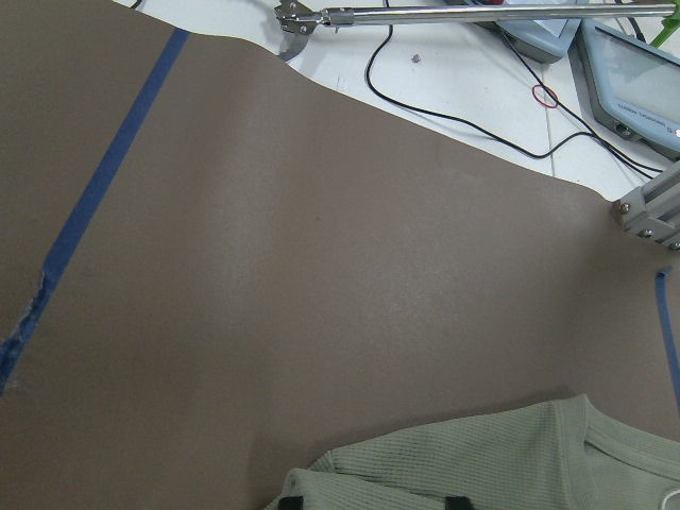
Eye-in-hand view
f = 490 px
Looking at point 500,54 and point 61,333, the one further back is point 500,54.
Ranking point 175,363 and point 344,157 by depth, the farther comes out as point 344,157.
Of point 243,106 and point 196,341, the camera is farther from point 243,106.
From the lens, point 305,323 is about 27 cm away.
